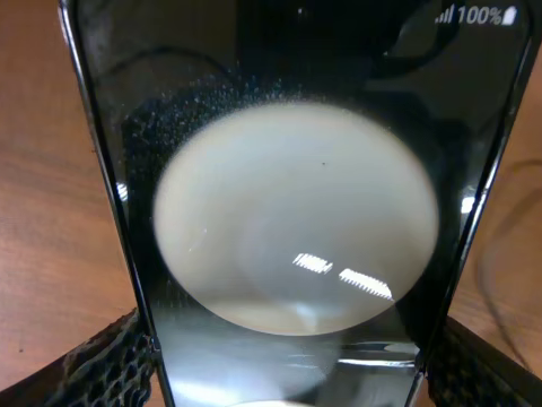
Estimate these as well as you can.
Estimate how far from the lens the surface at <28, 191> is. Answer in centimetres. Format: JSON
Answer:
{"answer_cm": 35.5}
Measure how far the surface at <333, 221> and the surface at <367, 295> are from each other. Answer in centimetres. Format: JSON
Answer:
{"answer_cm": 2.1}
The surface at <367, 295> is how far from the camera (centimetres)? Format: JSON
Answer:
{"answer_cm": 8.5}
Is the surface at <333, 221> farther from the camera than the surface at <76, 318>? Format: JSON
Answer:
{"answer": false}
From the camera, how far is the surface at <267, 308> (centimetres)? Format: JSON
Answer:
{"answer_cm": 8.8}
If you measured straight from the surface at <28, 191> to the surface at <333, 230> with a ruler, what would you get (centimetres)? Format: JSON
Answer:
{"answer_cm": 36.5}
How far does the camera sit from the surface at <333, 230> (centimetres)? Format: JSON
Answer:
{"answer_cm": 7.8}
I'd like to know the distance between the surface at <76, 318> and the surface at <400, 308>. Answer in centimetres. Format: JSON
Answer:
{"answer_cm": 38.1}
